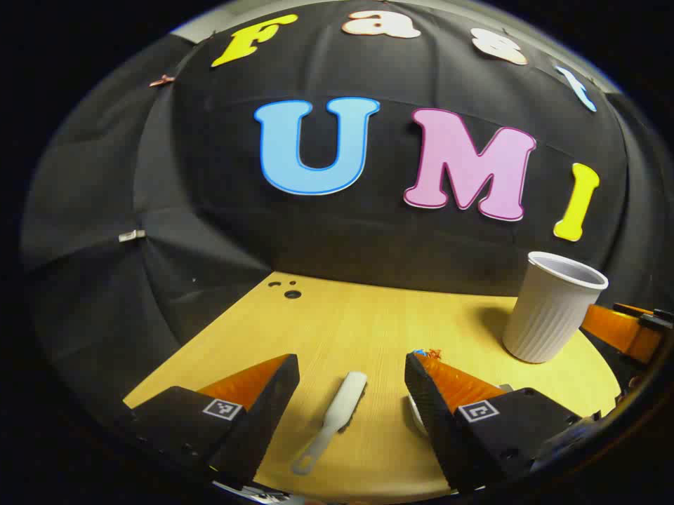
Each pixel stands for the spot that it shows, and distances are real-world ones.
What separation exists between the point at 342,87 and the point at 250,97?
284 millimetres

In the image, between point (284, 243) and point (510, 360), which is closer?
point (510, 360)

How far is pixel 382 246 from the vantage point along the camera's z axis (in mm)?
642

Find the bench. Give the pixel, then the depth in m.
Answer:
[349, 329], 0.512 m

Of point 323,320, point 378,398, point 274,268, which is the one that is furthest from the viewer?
point 274,268

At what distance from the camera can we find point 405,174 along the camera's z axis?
531 millimetres

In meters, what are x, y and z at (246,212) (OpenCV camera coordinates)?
(-0.294, -0.149, 0.678)

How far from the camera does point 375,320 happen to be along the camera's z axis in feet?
1.799

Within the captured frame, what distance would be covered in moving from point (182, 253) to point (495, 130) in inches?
41.96

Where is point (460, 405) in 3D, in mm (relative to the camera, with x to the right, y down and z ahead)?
(58, 83, 70)

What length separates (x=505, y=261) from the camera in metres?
0.547

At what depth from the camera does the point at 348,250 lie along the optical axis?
669 mm

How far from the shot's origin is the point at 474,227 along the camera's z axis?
542 mm

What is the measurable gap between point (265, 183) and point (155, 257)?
496mm

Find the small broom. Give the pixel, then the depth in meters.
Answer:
(335, 419), 0.238 meters

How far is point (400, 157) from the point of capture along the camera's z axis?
0.513 metres

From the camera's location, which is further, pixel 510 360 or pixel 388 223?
pixel 388 223

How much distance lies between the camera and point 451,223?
1.835 feet

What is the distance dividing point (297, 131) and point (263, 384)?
2.059 ft
